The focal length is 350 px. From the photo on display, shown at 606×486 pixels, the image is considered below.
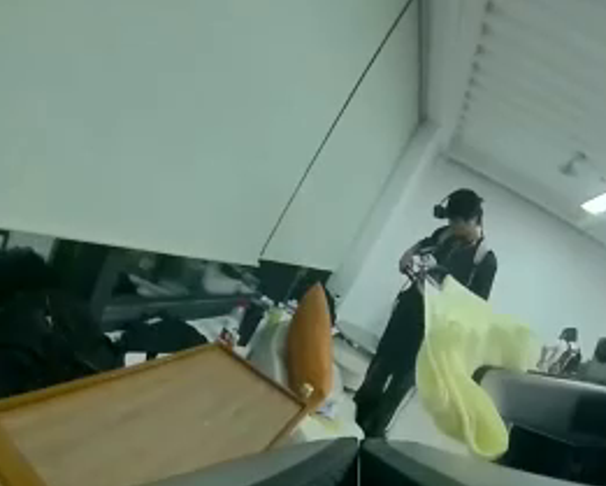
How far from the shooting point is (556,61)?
1.992 meters

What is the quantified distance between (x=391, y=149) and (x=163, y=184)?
2404 mm

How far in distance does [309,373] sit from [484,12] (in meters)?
2.557

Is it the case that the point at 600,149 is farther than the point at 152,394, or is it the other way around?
the point at 600,149

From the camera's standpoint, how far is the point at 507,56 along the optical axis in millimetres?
2262

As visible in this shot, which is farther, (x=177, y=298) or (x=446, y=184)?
(x=446, y=184)

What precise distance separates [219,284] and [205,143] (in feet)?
4.616

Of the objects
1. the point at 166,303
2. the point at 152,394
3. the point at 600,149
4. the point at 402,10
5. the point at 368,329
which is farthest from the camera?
the point at 368,329

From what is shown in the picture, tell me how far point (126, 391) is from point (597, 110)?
324.0 cm

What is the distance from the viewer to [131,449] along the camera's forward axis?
0.426 meters

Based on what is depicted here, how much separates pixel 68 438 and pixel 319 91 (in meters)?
1.461

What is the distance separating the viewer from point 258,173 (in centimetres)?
137.7

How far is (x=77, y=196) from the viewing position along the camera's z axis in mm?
748

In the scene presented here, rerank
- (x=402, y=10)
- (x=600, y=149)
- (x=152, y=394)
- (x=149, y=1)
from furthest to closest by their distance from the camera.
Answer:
(x=600, y=149) → (x=402, y=10) → (x=149, y=1) → (x=152, y=394)

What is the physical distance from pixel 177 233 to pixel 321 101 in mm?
875

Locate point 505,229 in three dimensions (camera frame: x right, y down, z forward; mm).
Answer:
(2352, -195, 3698)

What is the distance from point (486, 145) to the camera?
11.353 feet

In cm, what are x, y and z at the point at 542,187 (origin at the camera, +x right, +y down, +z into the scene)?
(272.0, -69.2, 347.0)

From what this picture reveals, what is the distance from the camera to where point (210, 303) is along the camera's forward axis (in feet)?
5.839

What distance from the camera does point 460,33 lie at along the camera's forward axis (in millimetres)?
2053

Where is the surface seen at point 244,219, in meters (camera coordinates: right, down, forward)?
(-0.238, -0.096, 1.442)

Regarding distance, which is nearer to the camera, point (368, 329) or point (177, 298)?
point (177, 298)

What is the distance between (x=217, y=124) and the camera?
1048mm
